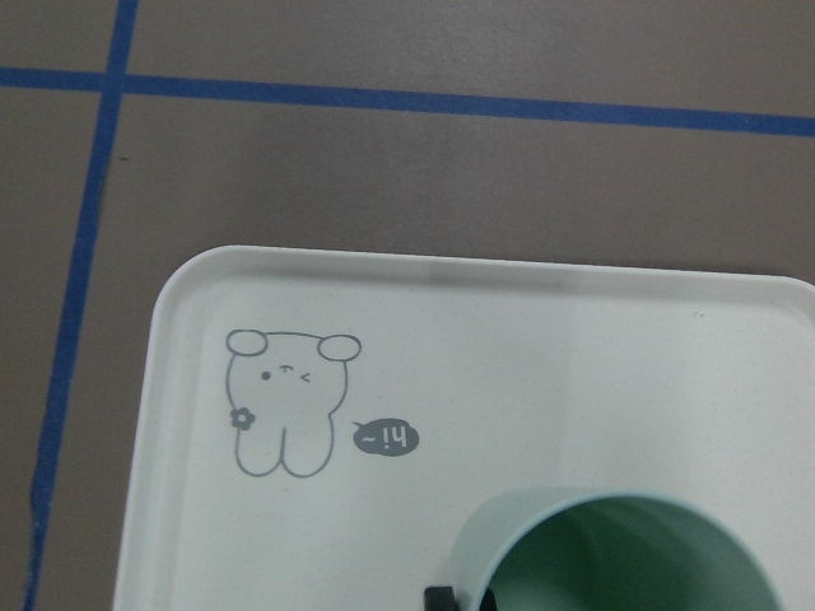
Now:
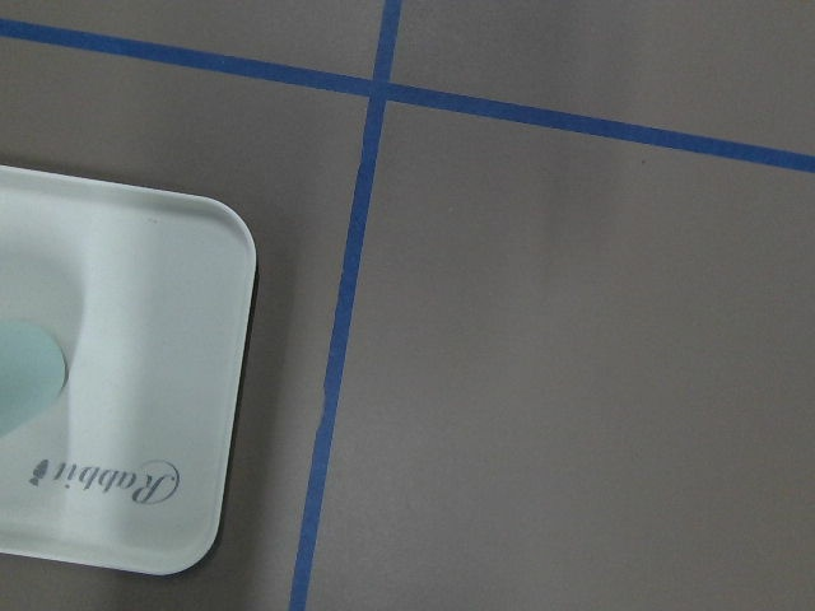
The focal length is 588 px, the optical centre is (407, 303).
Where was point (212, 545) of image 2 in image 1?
out of view
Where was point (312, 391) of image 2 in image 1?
out of view
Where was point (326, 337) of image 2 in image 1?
out of view
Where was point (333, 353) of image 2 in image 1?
out of view
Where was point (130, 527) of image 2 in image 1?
out of view
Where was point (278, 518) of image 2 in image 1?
out of view
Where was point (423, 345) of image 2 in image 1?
out of view
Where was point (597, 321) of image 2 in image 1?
out of view
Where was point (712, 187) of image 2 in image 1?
out of view
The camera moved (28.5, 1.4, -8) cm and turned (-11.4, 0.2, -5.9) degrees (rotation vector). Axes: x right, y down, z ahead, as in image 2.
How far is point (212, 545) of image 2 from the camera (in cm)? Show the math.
Match in image 1: out of view, so can't triangulate
Estimated depth ≈ 36.1 cm
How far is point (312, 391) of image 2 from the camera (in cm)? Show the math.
Match in image 1: out of view, so can't triangulate
Estimated depth ≈ 35.8 cm
